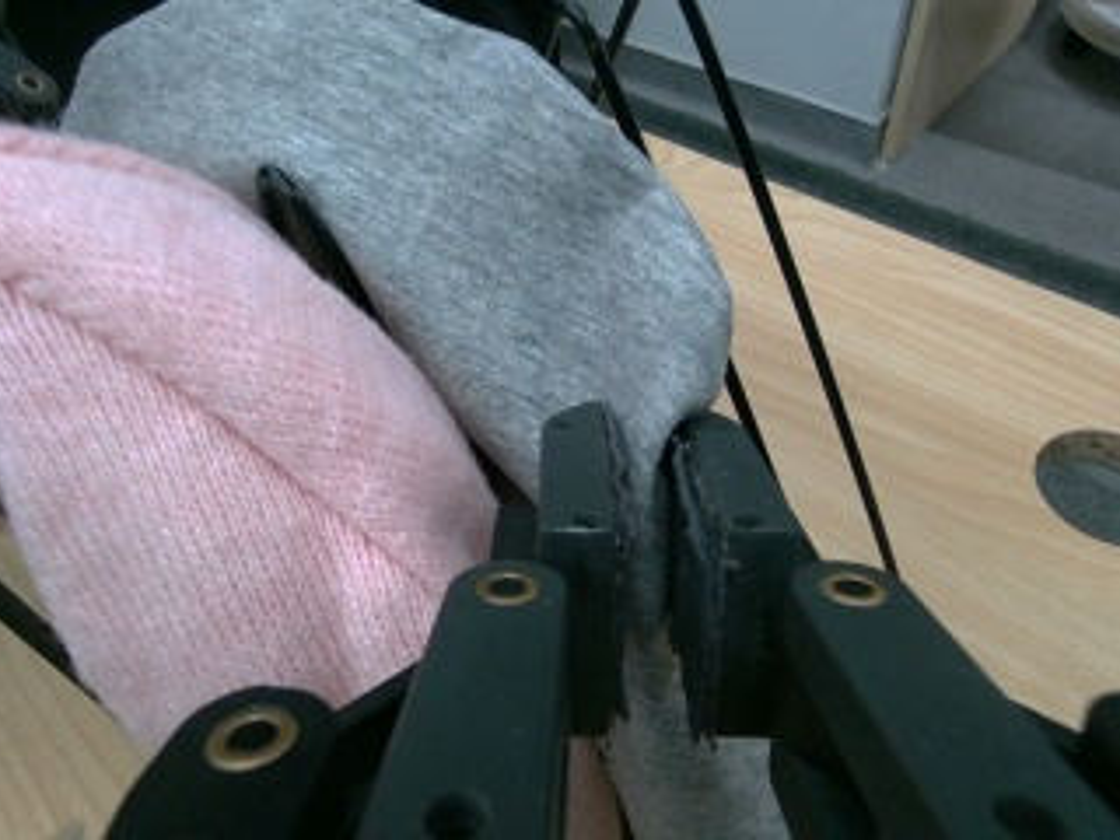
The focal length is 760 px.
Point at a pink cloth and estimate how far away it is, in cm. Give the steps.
Location: (96, 344)
Opposite edges: (11, 522), (292, 259)
Size in the image = √((292 - 11)² + (522 - 259)²) = 385 px
Physical size ≈ 4.4 cm
Depth = focal length × physical size / size in the image = 760 × 4.4 / 385 = 8.7 cm
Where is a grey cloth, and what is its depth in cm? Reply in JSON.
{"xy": [526, 246], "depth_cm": 10.9}
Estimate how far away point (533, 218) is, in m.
0.11
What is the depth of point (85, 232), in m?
0.08
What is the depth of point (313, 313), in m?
0.10
